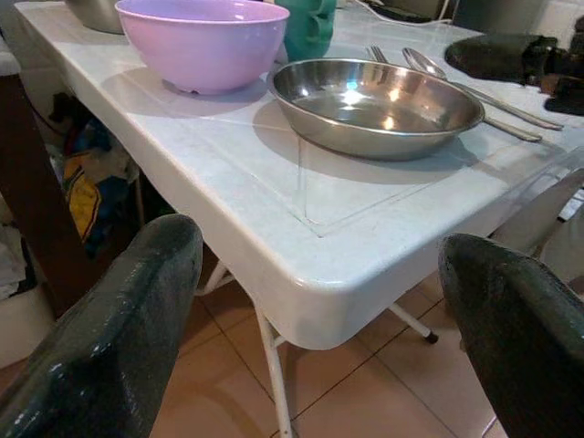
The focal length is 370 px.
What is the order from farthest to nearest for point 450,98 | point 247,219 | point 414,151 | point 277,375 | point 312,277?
1. point 277,375
2. point 450,98
3. point 414,151
4. point 247,219
5. point 312,277

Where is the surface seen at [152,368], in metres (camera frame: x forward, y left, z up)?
(0.069, 0.026, -0.028)

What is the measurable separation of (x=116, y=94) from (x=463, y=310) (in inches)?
13.28

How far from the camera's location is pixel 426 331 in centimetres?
97.6

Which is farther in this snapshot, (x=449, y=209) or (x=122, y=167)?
(x=122, y=167)

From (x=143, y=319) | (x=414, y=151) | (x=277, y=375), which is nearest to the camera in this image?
(x=143, y=319)

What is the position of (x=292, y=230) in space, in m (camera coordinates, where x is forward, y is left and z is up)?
(0.193, 0.001, -0.007)

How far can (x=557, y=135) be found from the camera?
320mm

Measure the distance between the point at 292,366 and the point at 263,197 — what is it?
31.08 inches

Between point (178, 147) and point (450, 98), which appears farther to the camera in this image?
point (450, 98)

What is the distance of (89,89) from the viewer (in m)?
0.363

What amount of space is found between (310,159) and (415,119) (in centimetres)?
11.3

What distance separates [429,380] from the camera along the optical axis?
2.990 ft

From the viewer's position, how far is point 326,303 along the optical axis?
165 millimetres

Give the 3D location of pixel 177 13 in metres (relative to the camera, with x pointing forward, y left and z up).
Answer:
(0.368, 0.116, 0.202)

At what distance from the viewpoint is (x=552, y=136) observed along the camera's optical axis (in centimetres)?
31.7

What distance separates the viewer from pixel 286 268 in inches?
6.83

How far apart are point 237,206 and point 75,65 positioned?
0.311m

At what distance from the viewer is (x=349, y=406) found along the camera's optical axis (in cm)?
84.7

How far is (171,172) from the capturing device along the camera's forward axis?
0.827 feet

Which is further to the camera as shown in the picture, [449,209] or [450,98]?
[450,98]

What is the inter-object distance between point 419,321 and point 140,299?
3.567ft

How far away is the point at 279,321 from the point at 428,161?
15.7 centimetres
